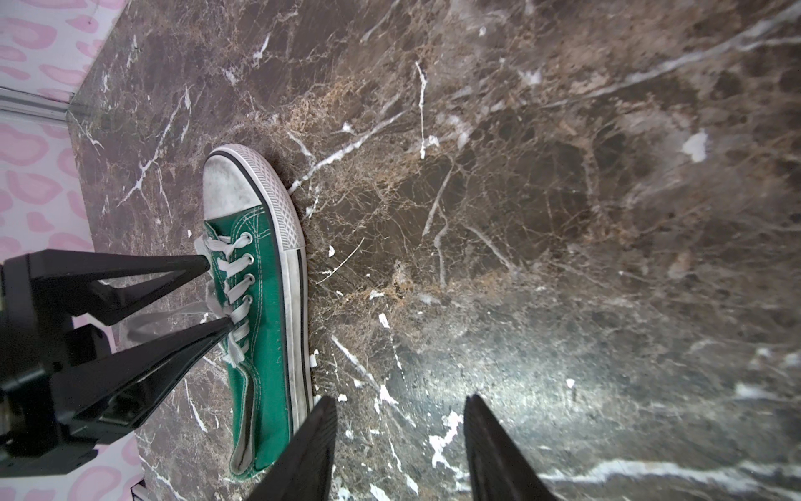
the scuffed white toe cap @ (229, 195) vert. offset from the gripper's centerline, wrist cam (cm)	up by 2.4
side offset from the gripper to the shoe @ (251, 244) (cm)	left by 11.7
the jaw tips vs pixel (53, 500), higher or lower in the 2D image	higher
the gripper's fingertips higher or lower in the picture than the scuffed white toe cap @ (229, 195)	lower
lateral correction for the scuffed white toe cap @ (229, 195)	left
